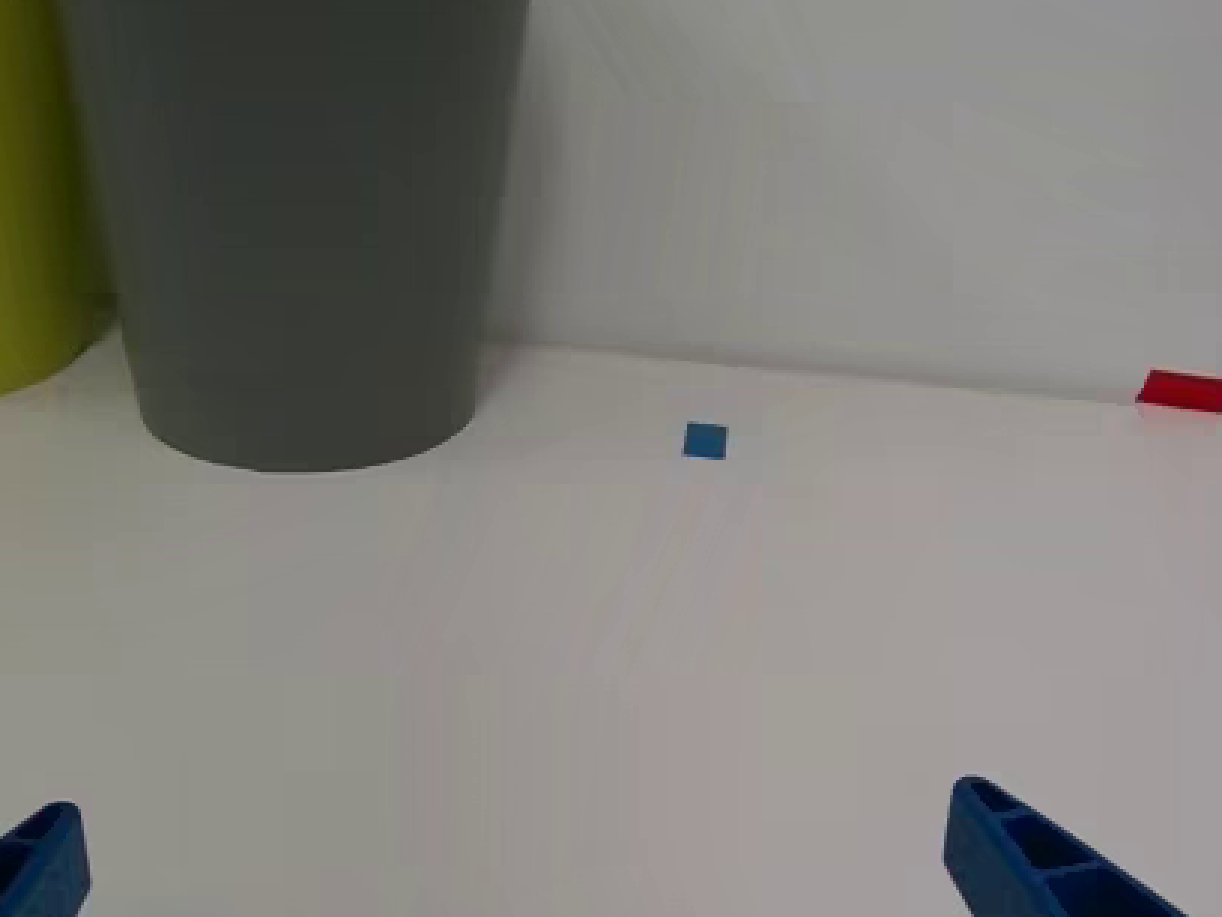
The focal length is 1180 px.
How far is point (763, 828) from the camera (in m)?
0.315
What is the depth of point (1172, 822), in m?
0.324
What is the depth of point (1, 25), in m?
0.479
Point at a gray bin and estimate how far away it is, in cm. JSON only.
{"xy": [297, 141], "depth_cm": 42.6}
